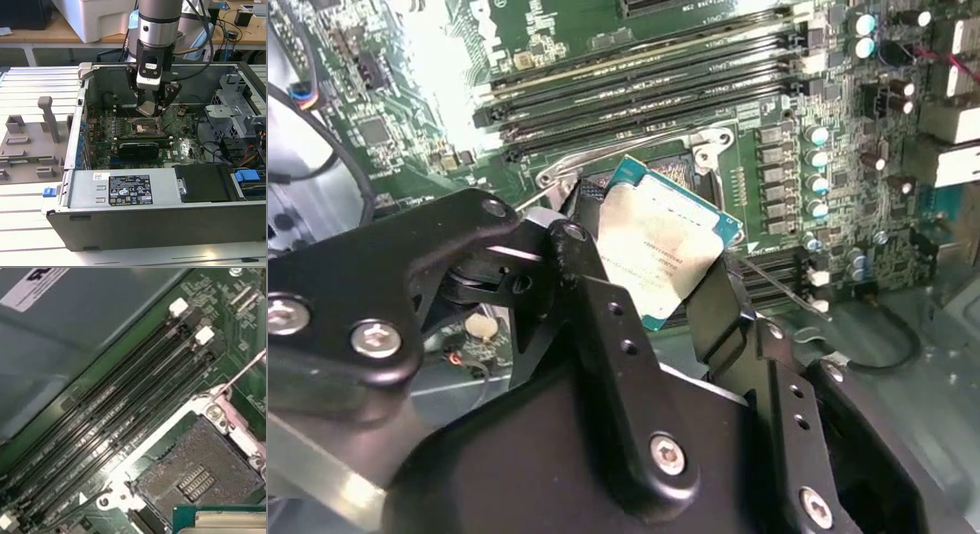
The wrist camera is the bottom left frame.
**Report the depth value at the point at x=4, y=411. Roughly is fine.**
0.23 m

**Report the depth value at the point at x=37, y=403. Roughly is fine.**
0.25 m

**Report the depth value at the socket at x=195, y=476. Roughly is fine.**
0.24 m

**Report the depth value at the point at x=21, y=482. Roughly is fine.**
0.26 m

**Report the depth value at the point at x=73, y=490. Roughly is fine.**
0.25 m

**Report the depth value at the point at x=43, y=383. Roughly is fine.**
0.23 m

